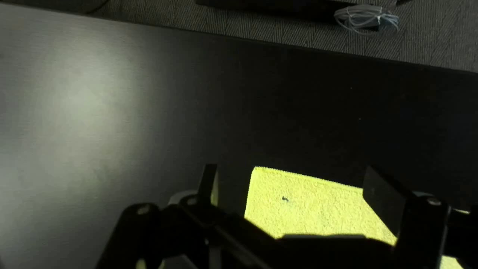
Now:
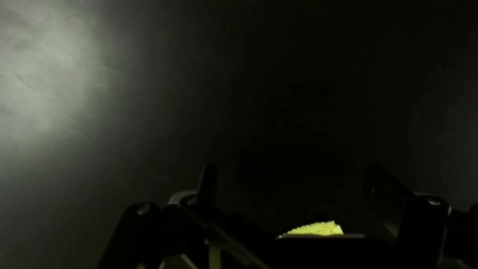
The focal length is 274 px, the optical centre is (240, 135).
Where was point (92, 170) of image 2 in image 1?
hidden
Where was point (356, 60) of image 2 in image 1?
[442, 169]
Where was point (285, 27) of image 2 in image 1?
[403, 160]
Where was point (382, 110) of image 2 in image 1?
[460, 190]
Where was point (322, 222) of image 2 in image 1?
hidden
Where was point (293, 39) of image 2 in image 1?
[407, 165]
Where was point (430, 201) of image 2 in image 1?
on the gripper
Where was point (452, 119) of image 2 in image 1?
out of view
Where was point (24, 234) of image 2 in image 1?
out of view
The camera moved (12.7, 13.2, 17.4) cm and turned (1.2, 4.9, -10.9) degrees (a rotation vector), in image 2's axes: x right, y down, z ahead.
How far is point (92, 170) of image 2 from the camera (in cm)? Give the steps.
Same point in image 1: hidden, so can't triangulate
Depth by eye ≈ 18.3 cm
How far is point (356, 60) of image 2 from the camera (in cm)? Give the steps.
Same point in image 1: (442, 169)
Lens distortion: small
Without the rotation = (442, 169) rotated by (-1.2, -4.9, 10.9) degrees = (399, 206)
Parallax in y = 206 - 60 = 146 px
Pixels from centre = 206 - 135 = 71 px
Depth = (focal length × move down - pixels from centre × move ahead) / parallax = (274 × 13.2 - 71 × 17.4) / 146 = (3616.8 - 1235.4) / 146 = 2381.4 / 146 = 16.3 cm
